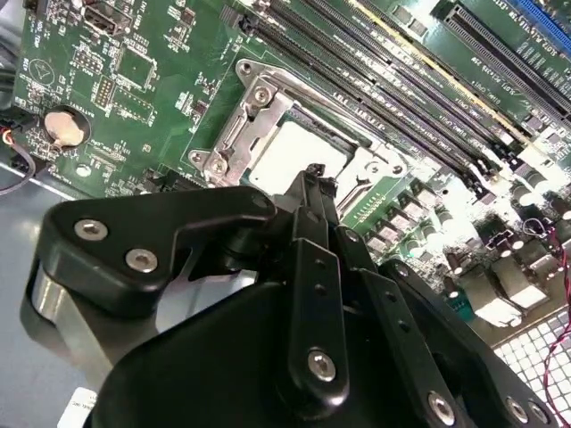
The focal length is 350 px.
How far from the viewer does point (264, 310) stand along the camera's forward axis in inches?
3.12

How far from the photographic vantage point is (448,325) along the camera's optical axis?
0.321ft

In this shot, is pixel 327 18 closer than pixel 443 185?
Yes

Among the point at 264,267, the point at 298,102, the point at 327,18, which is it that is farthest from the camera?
the point at 298,102

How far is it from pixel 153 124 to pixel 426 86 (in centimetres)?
13.7

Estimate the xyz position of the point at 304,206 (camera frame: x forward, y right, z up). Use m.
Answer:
(0.127, 0.007, 0.002)

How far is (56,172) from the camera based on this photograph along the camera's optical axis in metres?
0.208

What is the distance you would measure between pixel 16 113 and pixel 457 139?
225 millimetres

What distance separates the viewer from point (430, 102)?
167 millimetres

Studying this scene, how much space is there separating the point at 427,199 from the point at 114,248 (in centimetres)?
16.6

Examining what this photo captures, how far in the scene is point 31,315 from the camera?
77mm

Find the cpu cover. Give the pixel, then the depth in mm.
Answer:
[259, 120], 173 mm

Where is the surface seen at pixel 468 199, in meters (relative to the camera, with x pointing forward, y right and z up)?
(0.199, 0.105, 0.007)

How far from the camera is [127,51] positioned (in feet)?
0.541

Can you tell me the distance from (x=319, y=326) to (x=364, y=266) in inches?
1.68

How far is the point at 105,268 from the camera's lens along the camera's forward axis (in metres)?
0.066

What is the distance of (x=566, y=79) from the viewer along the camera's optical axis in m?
0.159

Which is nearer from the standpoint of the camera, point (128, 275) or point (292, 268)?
point (128, 275)
